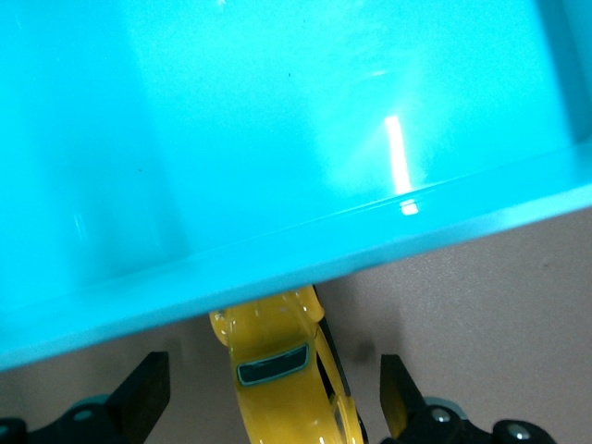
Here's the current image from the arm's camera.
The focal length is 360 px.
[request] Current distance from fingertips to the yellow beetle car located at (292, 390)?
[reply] About 3.7 centimeters straight-line.
